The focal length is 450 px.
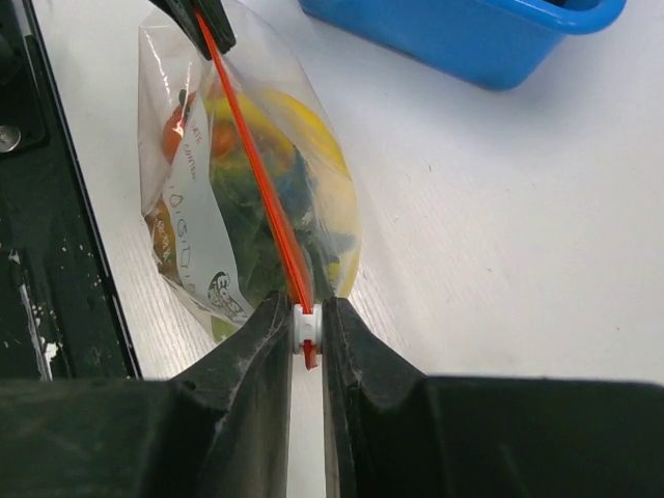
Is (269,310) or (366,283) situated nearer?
(269,310)

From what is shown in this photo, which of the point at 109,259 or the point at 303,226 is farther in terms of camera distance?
the point at 109,259

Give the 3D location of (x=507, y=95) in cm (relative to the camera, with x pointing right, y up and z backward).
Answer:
(17.6, 15.4, -45.2)

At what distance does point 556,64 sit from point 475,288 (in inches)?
10.31

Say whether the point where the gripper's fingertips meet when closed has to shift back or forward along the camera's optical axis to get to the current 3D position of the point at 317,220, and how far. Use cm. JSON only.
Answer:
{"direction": "forward", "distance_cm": 2.9}

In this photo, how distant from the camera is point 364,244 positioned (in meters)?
0.397

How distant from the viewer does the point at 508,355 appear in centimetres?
37.4

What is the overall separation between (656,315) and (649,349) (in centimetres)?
3.0

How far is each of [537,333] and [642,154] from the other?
215 mm

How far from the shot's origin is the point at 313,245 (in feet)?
0.549

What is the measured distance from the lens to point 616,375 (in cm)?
37.3

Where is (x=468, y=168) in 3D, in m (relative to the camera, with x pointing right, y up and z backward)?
(0.128, 0.076, -0.426)

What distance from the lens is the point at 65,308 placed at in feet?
1.208

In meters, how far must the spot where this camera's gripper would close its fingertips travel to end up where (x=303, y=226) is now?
0.032

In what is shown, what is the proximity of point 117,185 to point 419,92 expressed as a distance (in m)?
0.305

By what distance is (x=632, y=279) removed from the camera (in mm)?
399

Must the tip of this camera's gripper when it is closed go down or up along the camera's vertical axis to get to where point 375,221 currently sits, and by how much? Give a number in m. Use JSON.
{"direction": "up", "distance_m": 0.042}

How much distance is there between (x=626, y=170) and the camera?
17.01 inches

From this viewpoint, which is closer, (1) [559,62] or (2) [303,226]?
(2) [303,226]

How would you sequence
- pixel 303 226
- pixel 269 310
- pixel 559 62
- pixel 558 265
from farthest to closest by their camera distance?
pixel 559 62, pixel 558 265, pixel 303 226, pixel 269 310

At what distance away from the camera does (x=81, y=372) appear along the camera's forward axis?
1.160ft

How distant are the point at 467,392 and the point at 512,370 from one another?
0.373 metres

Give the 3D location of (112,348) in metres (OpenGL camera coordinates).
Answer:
(-0.181, -0.081, -0.361)

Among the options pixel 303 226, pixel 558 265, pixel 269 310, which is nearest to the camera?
pixel 269 310

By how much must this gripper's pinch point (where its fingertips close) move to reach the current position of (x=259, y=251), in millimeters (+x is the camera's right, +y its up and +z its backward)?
(-20, 17, -21)

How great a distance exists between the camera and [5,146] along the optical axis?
0.404m

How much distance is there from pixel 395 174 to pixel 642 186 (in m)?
0.234
